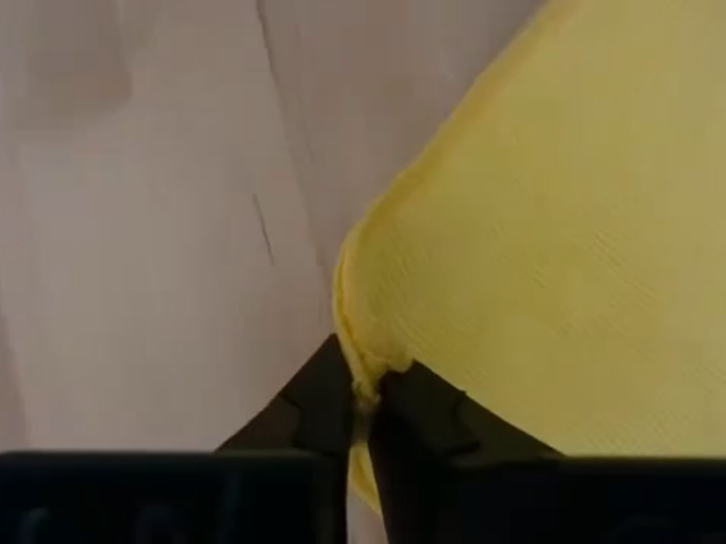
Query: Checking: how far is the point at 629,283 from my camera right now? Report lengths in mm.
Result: 138 millimeters
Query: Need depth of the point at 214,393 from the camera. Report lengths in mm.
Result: 147 millimeters
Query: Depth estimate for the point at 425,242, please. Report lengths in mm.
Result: 138 millimeters
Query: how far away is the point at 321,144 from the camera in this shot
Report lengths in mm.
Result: 148 millimeters
